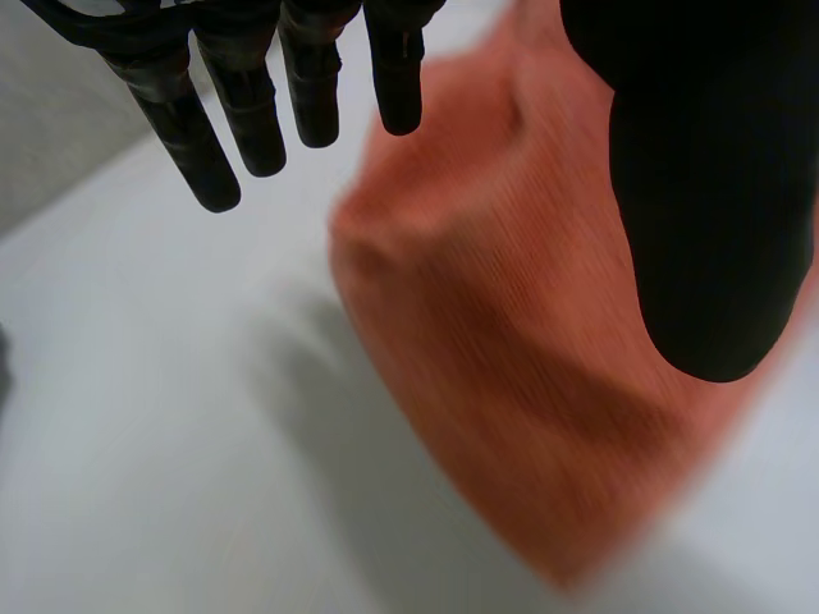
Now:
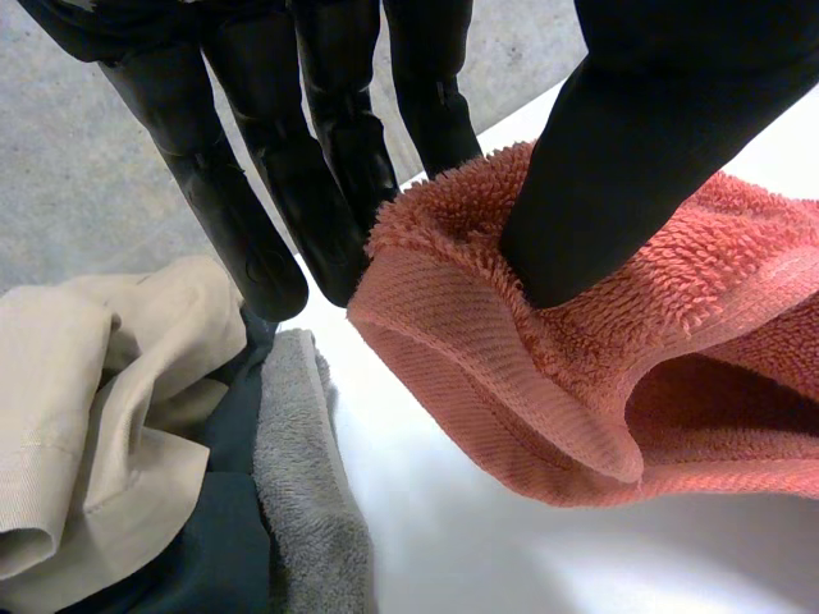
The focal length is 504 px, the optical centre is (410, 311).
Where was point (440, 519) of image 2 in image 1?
[66, 503]
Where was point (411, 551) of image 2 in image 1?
[21, 552]
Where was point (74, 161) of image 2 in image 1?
out of view
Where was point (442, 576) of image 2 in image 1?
[50, 575]
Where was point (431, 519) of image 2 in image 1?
[56, 505]
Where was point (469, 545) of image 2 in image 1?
[90, 528]
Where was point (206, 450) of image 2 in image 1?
out of view
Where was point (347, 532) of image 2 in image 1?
out of view
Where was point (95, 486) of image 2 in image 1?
out of view
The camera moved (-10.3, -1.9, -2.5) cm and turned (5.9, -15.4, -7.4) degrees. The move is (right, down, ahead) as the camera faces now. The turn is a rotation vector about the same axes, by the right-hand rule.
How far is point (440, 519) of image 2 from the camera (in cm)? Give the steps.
Match in image 1: (66, 503)
Lens distortion: small
Corrected for the turn = (66, 503) rotated by (-5.9, 15.4, 7.4) degrees = (207, 500)
Parallax in x = 207 - 440 = -233 px
Pixels from centre = 207 - 410 = -203 px
Depth = (focal length * move right - pixels from centre * move ahead) / parallax = (504 * (-10.3) - (-203) * (-2.5)) / (-233) = (-5191.2 - 507.5) / (-233) = -5698.7 / (-233) = 24.5 cm
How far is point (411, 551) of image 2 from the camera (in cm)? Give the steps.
Match in image 1: (21, 552)
Lens distortion: small
Corrected for the turn = (21, 552) rotated by (-5.9, 15.4, 7.4) degrees = (165, 536)
Parallax in x = 165 - 411 = -246 px
Pixels from centre = 165 - 410 = -245 px
Depth = (focal length * move right - pixels from centre * move ahead) / parallax = (504 * (-10.3) - (-245) * (-2.5)) / (-246) = (-5191.2 - 612.5) / (-246) = -5803.7 / (-246) = 23.6 cm
